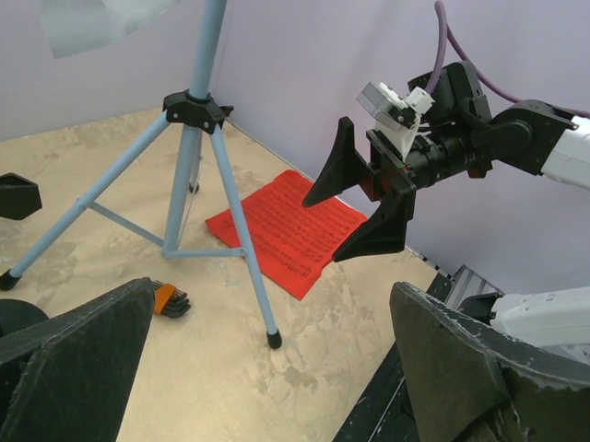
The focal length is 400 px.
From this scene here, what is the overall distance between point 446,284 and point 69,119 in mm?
794

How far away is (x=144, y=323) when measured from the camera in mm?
137

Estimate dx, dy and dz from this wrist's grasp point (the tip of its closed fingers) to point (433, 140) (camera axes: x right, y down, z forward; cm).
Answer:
(16.2, -11.4, 29.1)

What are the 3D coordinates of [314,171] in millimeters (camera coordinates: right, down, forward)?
(47, -118, 954)

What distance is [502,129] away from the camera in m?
0.396

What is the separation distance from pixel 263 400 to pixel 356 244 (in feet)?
0.749

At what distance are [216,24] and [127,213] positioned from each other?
0.383 m

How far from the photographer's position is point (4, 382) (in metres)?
0.069

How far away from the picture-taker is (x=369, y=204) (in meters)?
0.871

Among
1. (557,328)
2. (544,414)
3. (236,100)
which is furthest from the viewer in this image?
(236,100)

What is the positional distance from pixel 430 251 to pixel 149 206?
57.9 centimetres

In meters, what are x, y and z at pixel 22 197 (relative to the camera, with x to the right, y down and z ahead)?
(-0.219, -0.019, 0.314)

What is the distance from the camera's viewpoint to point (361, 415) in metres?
0.517

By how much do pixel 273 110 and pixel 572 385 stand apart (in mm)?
947

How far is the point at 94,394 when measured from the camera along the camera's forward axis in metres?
0.102

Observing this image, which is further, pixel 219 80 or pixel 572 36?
pixel 219 80

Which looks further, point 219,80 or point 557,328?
point 219,80

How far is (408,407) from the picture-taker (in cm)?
53.9

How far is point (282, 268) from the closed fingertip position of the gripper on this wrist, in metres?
0.517

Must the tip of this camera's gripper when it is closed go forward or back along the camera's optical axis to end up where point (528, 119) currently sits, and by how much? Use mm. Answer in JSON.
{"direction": "forward", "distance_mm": 237}

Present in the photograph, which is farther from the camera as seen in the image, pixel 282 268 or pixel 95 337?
pixel 282 268

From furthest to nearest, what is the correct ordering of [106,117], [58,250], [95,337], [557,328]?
1. [106,117]
2. [58,250]
3. [557,328]
4. [95,337]

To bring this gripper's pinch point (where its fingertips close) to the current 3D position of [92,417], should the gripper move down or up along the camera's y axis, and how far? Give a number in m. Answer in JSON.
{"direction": "down", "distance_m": 0.026}

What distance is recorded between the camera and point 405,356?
0.129 meters

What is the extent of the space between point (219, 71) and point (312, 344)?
28.97 inches

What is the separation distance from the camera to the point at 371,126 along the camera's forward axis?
82.4 centimetres

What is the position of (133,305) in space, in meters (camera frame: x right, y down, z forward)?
(-0.052, 0.027, 0.128)
